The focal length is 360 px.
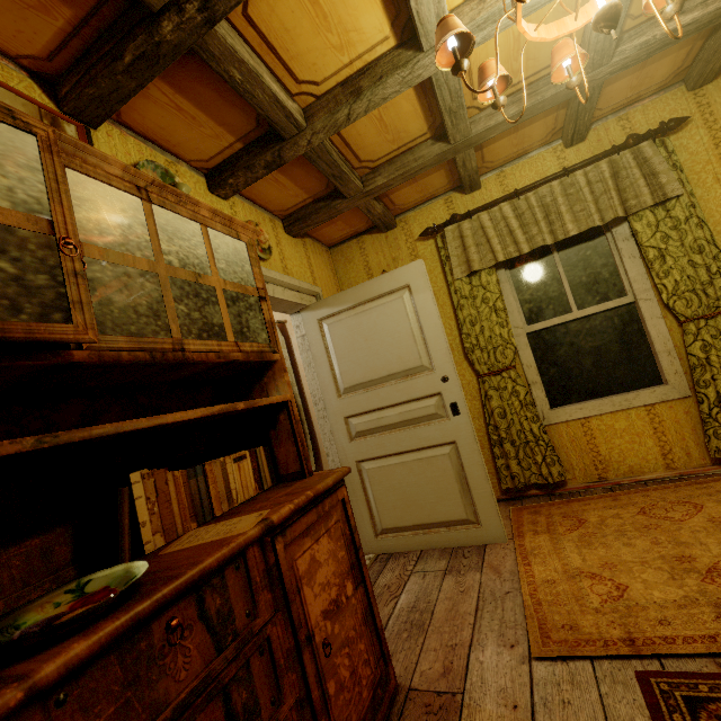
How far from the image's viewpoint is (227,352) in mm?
1411

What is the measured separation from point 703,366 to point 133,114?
156 inches

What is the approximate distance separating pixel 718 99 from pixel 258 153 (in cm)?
338

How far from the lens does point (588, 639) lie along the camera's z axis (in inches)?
59.7

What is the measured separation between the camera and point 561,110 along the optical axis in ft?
8.95

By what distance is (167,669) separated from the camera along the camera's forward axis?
790mm

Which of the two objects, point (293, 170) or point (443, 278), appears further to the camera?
point (443, 278)

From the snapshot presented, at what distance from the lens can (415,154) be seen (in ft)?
8.80

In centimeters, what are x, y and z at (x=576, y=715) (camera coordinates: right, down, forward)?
(74, 122, 124)

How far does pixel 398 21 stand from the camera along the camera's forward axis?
1.73 meters

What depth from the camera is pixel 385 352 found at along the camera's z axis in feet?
9.20

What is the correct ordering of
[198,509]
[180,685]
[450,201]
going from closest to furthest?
[180,685] < [198,509] < [450,201]

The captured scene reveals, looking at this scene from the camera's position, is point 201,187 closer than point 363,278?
Yes

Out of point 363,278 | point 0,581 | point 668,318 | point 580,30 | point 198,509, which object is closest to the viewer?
point 0,581

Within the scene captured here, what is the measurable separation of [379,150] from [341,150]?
0.29 metres

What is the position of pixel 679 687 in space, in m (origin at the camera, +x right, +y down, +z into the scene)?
(1.09, 1.11, 1.23)

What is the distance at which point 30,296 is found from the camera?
83cm

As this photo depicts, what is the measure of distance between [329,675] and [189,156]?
2.66 m

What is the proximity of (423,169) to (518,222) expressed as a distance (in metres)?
0.96

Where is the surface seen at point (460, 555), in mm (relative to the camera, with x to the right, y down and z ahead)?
(699, 1370, 2527)

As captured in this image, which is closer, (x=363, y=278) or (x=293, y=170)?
(x=293, y=170)

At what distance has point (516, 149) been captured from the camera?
10.1 ft

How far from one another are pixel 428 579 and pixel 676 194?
3.24 m
